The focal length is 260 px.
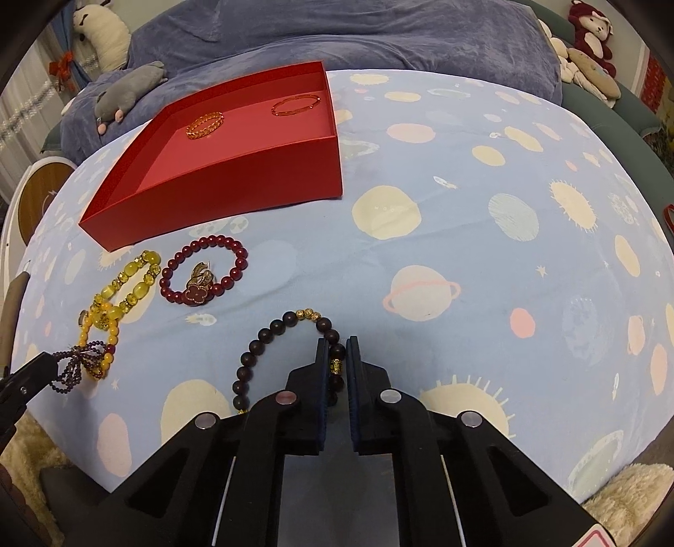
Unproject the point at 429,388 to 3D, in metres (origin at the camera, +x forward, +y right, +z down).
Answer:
(0.116, 0.045, 0.051)

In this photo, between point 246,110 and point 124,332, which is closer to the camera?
point 124,332

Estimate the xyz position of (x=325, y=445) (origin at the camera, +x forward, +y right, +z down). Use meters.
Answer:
(0.107, -0.006, 0.077)

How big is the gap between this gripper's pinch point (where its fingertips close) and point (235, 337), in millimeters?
60

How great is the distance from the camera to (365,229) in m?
0.16

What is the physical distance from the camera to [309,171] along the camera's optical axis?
0.502ft

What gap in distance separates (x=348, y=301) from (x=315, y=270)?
2.8 cm

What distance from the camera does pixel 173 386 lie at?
0.12 metres

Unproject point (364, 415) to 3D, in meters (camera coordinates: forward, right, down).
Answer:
(0.071, 0.008, 0.040)

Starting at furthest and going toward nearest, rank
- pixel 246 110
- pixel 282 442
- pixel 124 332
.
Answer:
pixel 246 110
pixel 124 332
pixel 282 442

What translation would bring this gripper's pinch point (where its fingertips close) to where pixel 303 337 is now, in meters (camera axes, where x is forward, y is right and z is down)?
(0.005, -0.019, -0.008)

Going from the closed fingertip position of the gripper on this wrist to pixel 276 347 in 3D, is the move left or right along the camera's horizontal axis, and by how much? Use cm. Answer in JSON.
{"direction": "left", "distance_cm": 3.4}

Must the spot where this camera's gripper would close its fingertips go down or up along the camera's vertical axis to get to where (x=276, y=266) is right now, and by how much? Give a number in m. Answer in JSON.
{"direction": "up", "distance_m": 0.047}

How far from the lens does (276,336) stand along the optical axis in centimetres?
13.6

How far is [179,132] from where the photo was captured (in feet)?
0.94

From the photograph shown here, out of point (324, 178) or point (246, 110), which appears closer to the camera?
point (324, 178)

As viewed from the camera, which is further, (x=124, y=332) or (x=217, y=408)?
(x=124, y=332)

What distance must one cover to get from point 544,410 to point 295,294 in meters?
0.16

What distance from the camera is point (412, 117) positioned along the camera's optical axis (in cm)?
23.6

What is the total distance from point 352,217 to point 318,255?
0.120ft

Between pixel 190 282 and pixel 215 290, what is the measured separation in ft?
0.07

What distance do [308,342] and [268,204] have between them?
10.2 centimetres

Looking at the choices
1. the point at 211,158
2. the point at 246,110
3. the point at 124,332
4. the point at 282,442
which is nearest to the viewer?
the point at 282,442

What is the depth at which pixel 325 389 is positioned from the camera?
0.08 m

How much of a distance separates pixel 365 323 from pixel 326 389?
2.14 inches

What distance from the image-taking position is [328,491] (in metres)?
0.10

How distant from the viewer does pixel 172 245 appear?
177 millimetres
